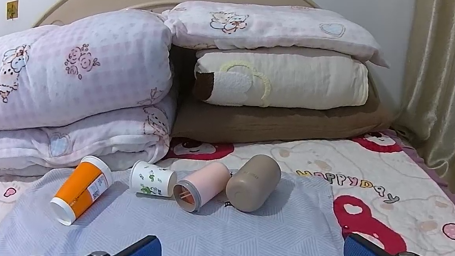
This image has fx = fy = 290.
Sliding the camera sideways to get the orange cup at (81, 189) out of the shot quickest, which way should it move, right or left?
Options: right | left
right

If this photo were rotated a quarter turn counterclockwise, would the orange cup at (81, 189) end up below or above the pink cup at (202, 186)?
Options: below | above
below

